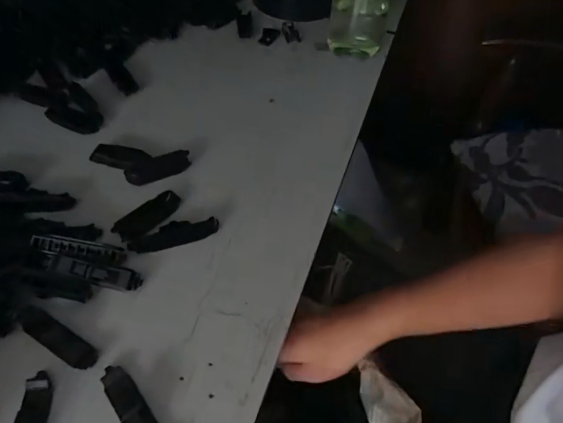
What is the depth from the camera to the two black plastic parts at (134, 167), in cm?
43.3
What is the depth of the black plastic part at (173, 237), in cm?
38.5
